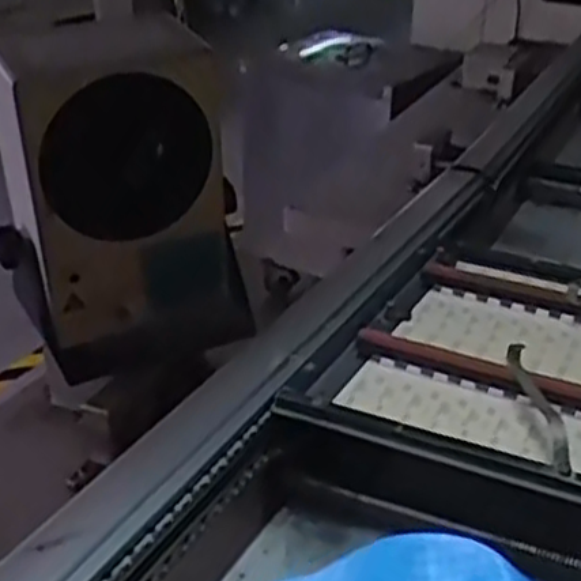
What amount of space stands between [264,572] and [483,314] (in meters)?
0.255

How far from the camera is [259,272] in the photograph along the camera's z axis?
217.2 cm

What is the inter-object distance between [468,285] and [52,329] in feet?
1.055

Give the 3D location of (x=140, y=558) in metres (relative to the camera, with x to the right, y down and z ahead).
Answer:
(-0.080, 0.143, 0.491)

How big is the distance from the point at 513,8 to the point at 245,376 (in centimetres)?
130.1

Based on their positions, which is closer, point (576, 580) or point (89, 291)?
point (576, 580)

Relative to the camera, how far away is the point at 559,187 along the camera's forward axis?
1103 millimetres

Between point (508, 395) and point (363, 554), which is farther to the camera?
point (508, 395)

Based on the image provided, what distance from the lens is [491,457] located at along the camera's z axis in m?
0.538

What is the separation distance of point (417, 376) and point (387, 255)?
0.479 feet

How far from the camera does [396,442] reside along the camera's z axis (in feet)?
1.849

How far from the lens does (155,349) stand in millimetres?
751

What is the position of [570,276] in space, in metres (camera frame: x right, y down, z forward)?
(0.228, -0.011, 0.740)

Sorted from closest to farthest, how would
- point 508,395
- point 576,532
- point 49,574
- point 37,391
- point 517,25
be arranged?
point 49,574, point 576,532, point 508,395, point 37,391, point 517,25

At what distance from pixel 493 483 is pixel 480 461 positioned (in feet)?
0.061

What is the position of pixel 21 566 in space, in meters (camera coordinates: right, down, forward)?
(-0.133, 0.137, 0.458)

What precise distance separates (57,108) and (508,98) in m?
0.916

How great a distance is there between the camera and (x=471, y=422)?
1.913 ft

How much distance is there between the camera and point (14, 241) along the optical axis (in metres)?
0.678

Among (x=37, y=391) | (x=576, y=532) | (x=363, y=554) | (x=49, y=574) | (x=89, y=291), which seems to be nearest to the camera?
(x=363, y=554)

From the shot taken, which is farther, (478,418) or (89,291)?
(89,291)

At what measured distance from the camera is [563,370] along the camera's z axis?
62.6 centimetres

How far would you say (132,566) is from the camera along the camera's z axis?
48.7cm
